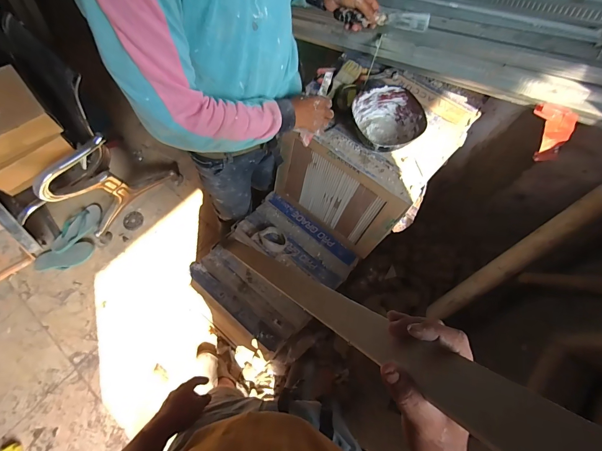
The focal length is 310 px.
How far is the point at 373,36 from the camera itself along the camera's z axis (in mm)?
812

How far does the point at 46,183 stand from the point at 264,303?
0.872m

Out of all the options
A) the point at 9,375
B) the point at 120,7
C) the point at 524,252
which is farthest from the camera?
the point at 9,375

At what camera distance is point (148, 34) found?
1.230 ft

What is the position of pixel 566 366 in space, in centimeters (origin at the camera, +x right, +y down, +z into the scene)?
(72.4, 38.2, 85.8)

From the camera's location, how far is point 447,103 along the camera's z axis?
2.701 feet

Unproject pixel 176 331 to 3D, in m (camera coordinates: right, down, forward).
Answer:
(-0.564, 0.481, 1.460)

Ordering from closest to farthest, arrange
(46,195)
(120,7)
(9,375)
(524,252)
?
(120,7) < (524,252) < (46,195) < (9,375)

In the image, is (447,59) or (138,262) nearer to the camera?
(447,59)

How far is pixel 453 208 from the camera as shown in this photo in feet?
4.612

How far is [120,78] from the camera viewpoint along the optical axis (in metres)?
0.413

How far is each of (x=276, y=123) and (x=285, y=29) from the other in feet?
0.554

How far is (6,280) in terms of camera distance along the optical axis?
1.532 meters

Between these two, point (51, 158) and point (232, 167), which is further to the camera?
point (51, 158)

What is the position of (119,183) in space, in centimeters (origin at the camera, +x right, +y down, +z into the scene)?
(-78.7, -18.5, 136.0)

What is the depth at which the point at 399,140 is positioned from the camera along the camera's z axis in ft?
2.414

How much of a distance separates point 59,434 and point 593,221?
2077mm

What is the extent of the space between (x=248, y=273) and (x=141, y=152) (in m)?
1.130

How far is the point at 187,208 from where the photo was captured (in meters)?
1.609

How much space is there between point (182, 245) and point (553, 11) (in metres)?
1.585

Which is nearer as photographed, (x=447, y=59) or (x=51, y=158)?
(x=447, y=59)

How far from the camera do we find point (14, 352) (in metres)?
1.416

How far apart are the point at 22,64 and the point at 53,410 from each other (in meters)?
1.406
